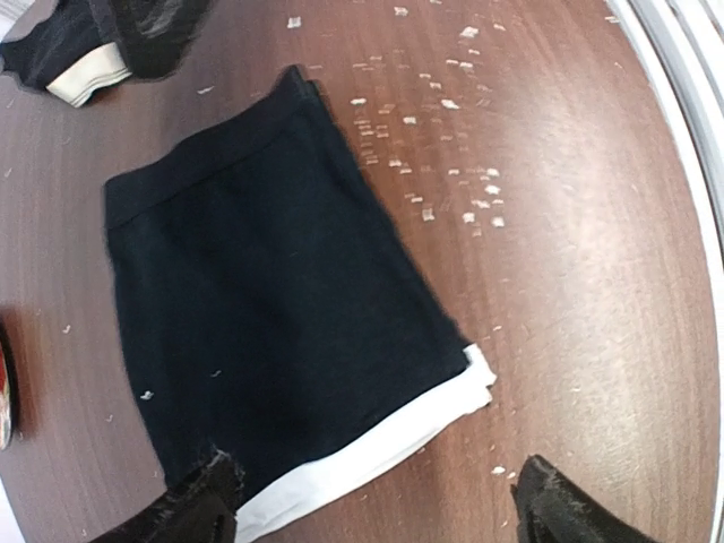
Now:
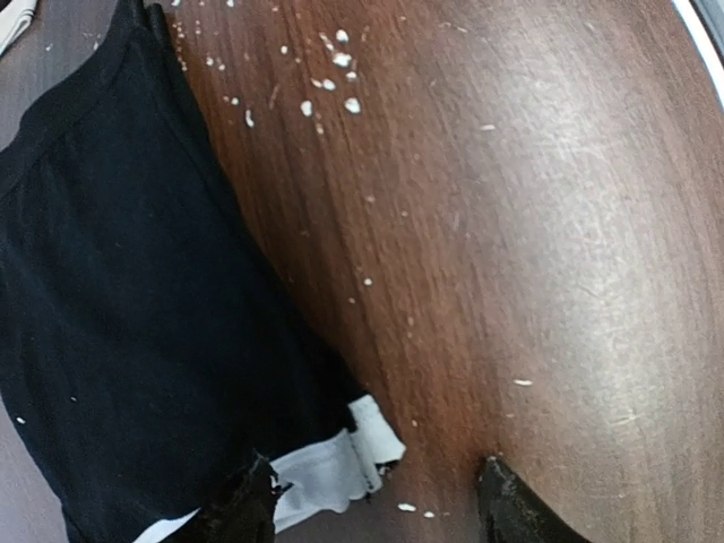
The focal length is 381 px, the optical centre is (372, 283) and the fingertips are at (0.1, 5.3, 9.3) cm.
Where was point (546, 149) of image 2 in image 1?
[600, 262]
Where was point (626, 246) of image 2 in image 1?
[636, 317]
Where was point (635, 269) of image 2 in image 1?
[639, 331]
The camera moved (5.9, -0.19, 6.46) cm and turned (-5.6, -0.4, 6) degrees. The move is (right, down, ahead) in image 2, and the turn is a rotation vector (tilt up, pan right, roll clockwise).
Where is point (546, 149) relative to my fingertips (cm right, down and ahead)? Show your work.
In image 1: (600, 262)
Lens distortion: too large to triangulate
Depth ≈ 8.4 cm
Right of the camera ≈ 4.3 cm
Down from the camera ≈ -3.3 cm
From the fingertips = (right, down, depth) − fingertips = (4.3, -3.3, 8.4) − (0.1, 5.3, 9.3) = (4.2, -8.6, -0.9) cm
Would the fingertips close on that exact spot? no
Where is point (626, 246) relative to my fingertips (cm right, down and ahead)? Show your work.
In image 1: (636, 317)
Lens distortion: too large to triangulate
Depth ≈ 8.1 cm
Right of the camera ≈ 6.4 cm
Down from the camera ≈ -0.9 cm
From the fingertips = (right, down, depth) − fingertips = (6.4, -0.9, 8.1) − (0.1, 5.3, 9.3) = (6.3, -6.2, -1.2) cm
Would the fingertips close on that exact spot? no
